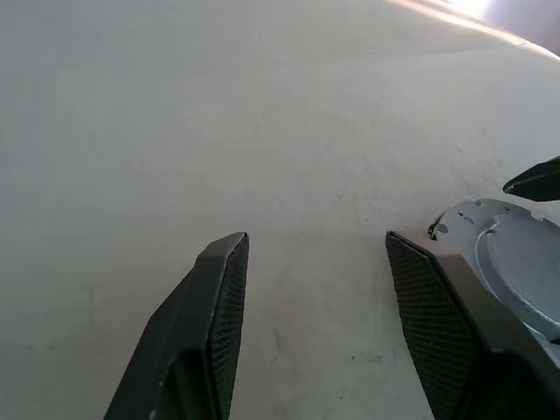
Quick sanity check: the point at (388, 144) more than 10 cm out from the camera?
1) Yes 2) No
1) Yes

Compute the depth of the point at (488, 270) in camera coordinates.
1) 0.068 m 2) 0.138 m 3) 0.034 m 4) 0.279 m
2) 0.138 m

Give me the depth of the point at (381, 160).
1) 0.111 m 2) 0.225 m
2) 0.225 m

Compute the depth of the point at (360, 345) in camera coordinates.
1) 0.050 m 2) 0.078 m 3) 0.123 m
3) 0.123 m

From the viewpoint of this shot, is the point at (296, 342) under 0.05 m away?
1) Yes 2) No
2) No

